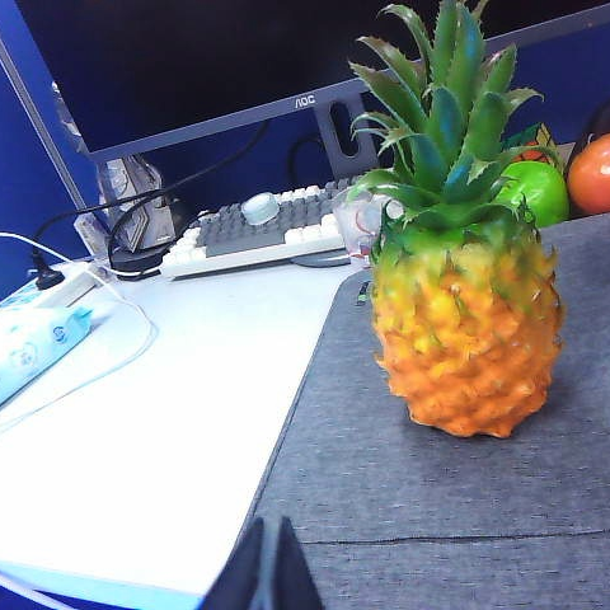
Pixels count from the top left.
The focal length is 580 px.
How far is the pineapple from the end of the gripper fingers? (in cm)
20.4 centimetres
